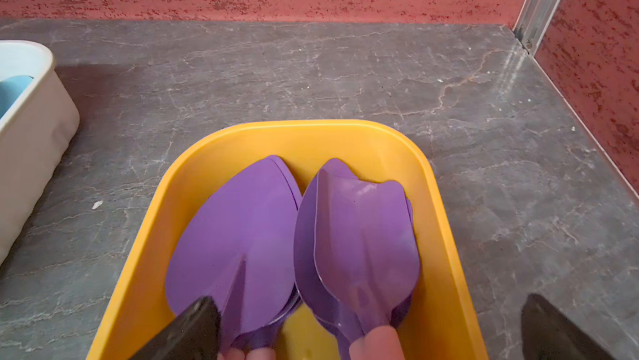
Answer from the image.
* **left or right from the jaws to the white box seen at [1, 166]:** left
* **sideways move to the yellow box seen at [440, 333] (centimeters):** 3.8 to the right
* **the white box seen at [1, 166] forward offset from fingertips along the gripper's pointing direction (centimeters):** 10.7
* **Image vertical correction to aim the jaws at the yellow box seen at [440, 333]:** down
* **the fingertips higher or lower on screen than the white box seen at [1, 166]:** lower
